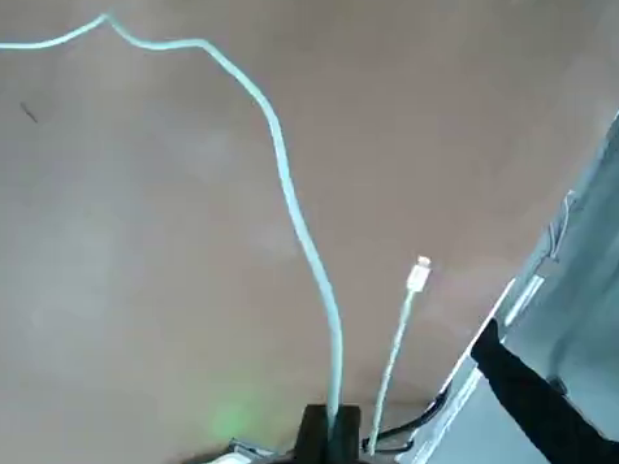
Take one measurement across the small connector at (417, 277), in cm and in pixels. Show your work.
True size ~ 4.0 cm
Edge pixels: (412, 291), (426, 257)
Size in the image = sqrt((426 - 412)**2 + (291 - 257)**2) = 37 px
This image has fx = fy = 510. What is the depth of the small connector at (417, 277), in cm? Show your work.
Depth = focal length * true size / size in the image = 510 * 4.0 / 37 = 55.1 cm
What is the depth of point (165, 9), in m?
0.439
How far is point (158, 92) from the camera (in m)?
0.465
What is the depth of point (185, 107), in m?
0.472
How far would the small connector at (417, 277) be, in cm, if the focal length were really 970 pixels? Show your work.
Depth = focal length * true size / size in the image = 970 * 4.0 / 37 = 104.9 cm
